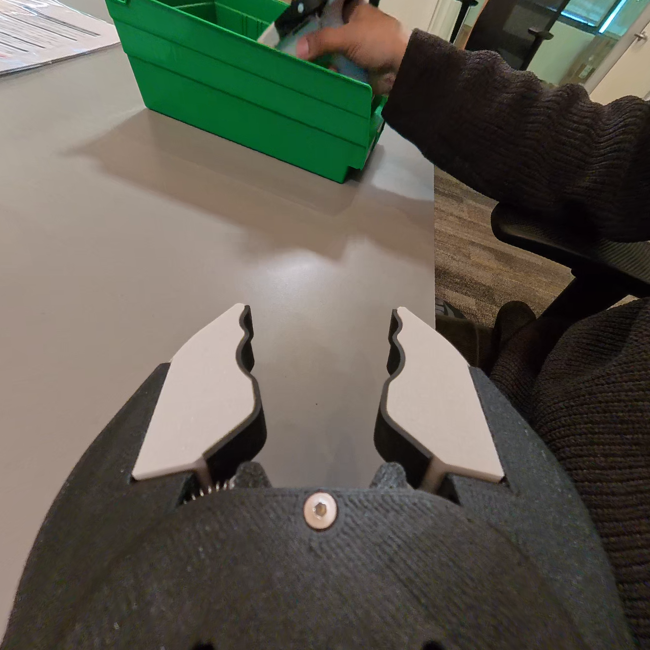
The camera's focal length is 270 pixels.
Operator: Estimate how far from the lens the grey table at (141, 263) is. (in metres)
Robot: 0.214 metres from the camera.
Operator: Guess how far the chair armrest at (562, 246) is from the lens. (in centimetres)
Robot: I'd say 27.7 centimetres.
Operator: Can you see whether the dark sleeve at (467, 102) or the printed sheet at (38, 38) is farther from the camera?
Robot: It's the printed sheet.
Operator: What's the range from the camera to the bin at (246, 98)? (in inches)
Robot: 11.6 inches from the camera.
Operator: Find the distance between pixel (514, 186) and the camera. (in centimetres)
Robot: The depth is 27.9 centimetres.
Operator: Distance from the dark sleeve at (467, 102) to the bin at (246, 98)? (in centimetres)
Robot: ~22.6 centimetres
